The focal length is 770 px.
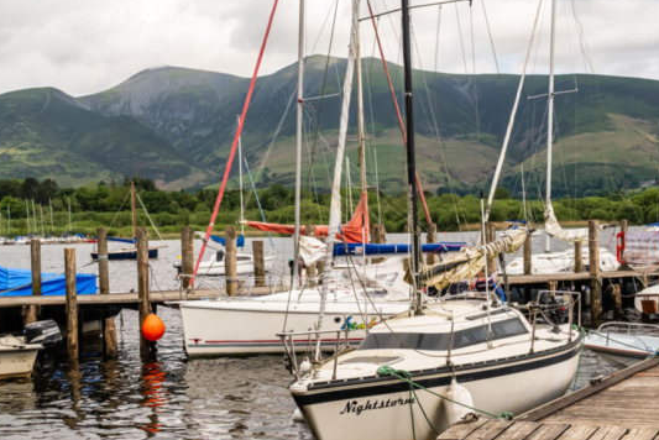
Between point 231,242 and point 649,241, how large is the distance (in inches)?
689

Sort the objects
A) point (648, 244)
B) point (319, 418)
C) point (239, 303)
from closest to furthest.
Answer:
point (319, 418) < point (239, 303) < point (648, 244)

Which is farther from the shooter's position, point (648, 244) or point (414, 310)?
point (648, 244)

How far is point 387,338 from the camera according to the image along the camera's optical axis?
14.3m

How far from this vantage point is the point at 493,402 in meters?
13.7

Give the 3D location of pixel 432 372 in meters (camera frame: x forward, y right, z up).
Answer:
(12.77, 1.70, -2.54)

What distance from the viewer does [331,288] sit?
78.2 ft

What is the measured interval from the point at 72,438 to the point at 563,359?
1006cm

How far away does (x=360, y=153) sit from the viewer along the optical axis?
24185 millimetres

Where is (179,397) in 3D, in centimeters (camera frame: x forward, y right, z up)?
(1901, -374, -443)

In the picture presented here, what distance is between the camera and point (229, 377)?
68.6 feet

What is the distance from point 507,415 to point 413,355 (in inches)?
88.3

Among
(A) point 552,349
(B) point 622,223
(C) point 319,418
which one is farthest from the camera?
(B) point 622,223

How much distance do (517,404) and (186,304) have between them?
36.2 feet

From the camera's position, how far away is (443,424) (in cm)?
1285

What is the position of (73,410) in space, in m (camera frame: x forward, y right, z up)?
(17.78, -6.00, -4.48)

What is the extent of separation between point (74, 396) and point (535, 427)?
13328 mm

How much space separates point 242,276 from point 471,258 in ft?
142

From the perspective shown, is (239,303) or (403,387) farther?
(239,303)

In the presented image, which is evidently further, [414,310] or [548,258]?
[548,258]

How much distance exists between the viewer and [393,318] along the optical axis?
15.4 metres

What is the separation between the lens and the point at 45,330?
72.2 ft

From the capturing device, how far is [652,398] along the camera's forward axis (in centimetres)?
1228
